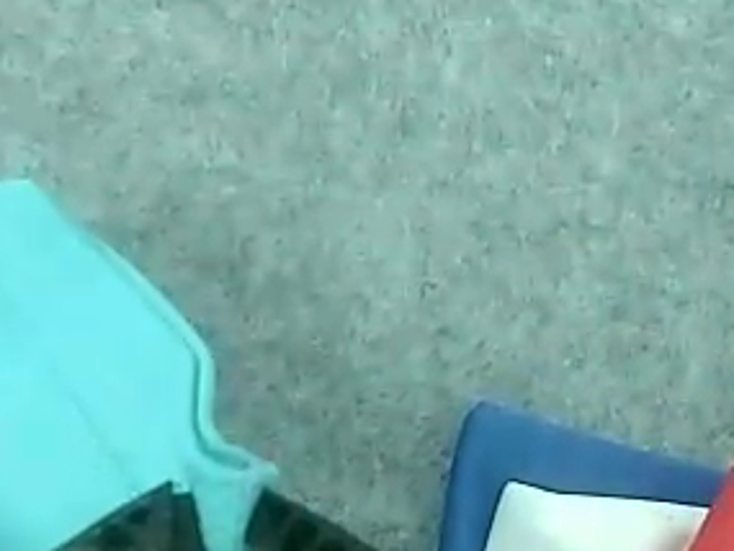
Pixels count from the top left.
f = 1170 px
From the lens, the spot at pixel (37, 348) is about 17.9 centimeters away.
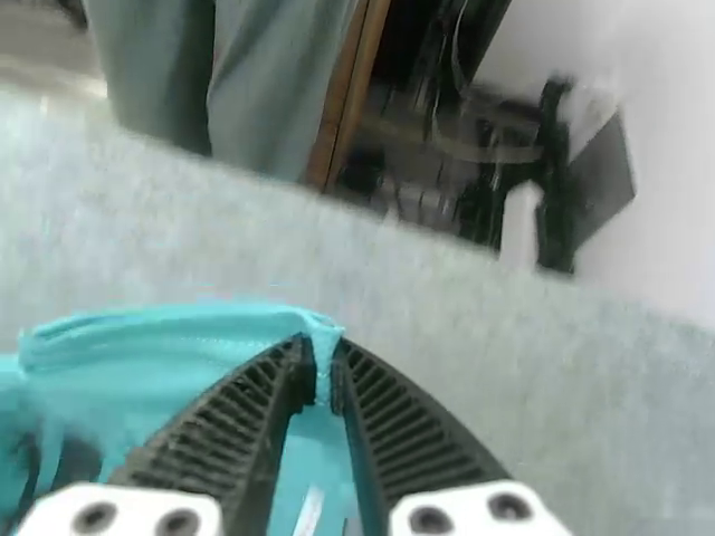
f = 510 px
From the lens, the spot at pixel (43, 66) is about 135.8 centimeters away.
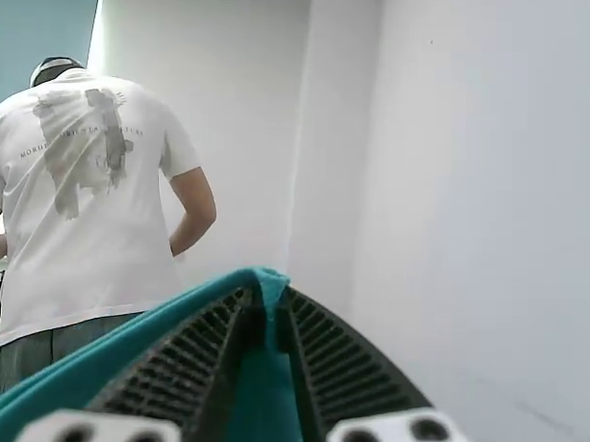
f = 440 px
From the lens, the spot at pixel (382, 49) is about 168.4 centimeters away.
